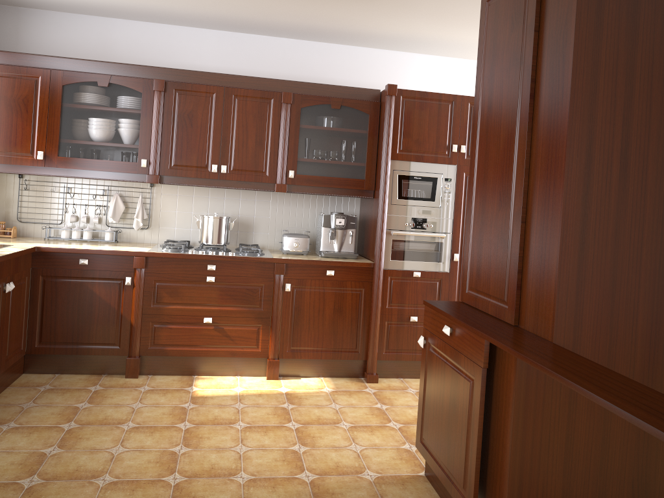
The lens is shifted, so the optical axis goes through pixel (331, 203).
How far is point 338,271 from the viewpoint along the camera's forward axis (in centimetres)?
392

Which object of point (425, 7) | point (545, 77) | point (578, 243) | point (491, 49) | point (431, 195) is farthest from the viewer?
point (431, 195)

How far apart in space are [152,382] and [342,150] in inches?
77.8

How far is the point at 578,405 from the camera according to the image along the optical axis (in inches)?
75.9

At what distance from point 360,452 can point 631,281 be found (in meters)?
1.55

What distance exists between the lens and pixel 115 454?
260 centimetres

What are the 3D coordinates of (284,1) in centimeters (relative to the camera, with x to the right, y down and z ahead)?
(-29, -126, 359)

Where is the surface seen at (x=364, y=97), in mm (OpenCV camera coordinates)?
(228, -750, 4073)

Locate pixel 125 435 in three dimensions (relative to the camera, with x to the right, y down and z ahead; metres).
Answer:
(-1.01, 1.14, 2.81)

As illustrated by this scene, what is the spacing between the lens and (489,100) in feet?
8.06

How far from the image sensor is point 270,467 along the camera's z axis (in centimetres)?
258

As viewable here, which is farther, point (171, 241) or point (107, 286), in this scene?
point (171, 241)

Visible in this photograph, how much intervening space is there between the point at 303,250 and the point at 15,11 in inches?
105

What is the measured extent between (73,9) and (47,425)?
277cm

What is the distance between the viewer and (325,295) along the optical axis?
391cm

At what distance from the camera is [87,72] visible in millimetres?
3745

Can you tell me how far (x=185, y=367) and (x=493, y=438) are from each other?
2.36m

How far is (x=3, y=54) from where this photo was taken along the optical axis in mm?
3660

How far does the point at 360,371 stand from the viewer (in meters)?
3.99

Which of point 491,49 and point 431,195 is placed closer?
point 491,49

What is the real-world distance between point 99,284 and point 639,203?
10.1 feet

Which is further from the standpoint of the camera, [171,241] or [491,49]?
[171,241]

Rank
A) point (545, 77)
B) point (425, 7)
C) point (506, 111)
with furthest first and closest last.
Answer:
point (425, 7) > point (506, 111) > point (545, 77)
